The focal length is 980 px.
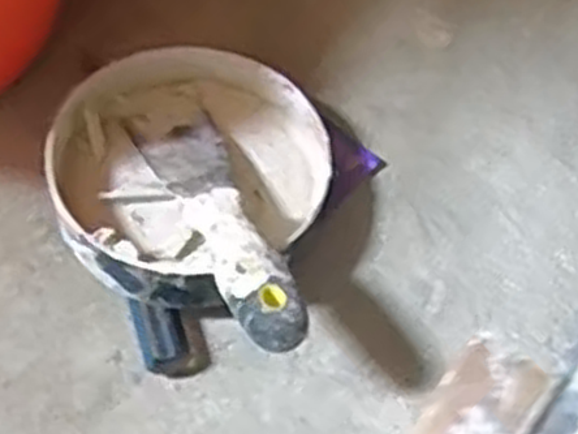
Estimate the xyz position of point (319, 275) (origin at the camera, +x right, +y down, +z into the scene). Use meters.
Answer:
(0.017, 0.033, 0.547)

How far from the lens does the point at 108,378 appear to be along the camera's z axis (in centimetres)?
53.8

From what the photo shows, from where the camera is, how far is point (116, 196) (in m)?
0.546

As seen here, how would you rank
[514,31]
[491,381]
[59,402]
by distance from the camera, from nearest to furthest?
[491,381] → [59,402] → [514,31]

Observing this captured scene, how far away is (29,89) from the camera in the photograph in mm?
620

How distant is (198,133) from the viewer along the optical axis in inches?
22.14

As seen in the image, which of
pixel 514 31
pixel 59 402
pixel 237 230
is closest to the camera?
pixel 237 230

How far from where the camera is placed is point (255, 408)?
525 mm

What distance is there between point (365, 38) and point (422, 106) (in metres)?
0.062

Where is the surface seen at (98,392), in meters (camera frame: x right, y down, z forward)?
(-0.100, 0.093, 0.536)

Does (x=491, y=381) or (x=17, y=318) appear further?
(x=17, y=318)

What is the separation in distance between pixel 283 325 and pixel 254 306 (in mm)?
17

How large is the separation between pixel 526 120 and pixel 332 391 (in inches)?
7.81

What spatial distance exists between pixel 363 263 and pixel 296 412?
0.090 m

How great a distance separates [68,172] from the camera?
55.4 cm

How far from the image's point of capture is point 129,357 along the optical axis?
0.541 metres

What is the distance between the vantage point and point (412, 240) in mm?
554

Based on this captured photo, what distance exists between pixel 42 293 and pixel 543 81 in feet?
1.046

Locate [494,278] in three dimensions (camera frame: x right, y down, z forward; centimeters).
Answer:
(11.5, 3.4, 54.1)

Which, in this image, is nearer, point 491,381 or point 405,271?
point 491,381

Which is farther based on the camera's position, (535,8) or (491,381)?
(535,8)

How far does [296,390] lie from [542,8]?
0.948ft

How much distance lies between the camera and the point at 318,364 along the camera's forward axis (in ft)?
1.736
